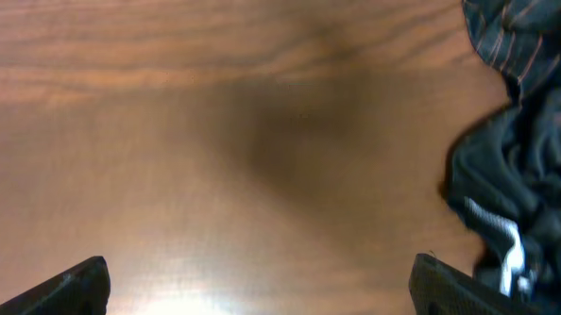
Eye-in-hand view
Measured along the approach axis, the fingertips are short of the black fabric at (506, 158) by 5.4 in.
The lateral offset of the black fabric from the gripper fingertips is 7.2 in right.
